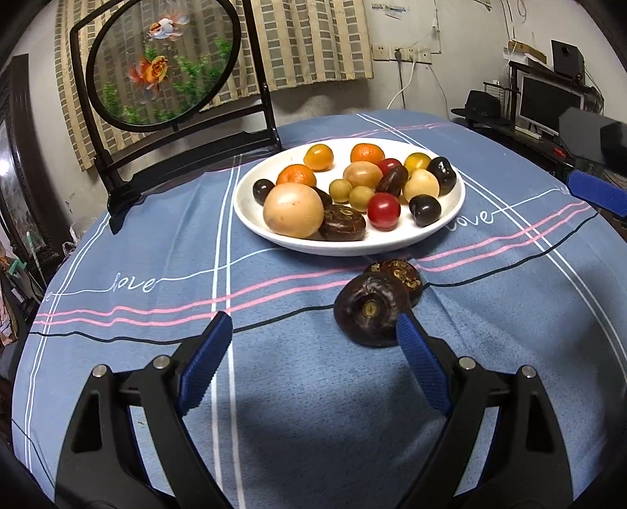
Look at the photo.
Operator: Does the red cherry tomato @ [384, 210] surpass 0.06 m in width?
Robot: no
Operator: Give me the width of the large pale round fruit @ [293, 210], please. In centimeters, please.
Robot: 4.6 cm
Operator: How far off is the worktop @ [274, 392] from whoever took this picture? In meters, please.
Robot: 0.126 m
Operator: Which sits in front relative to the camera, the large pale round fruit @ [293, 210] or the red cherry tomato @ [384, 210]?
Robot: the large pale round fruit
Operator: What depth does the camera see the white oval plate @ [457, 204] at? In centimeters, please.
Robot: 18.2 cm
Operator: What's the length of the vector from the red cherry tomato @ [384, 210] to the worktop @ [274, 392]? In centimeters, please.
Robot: 16.4 cm
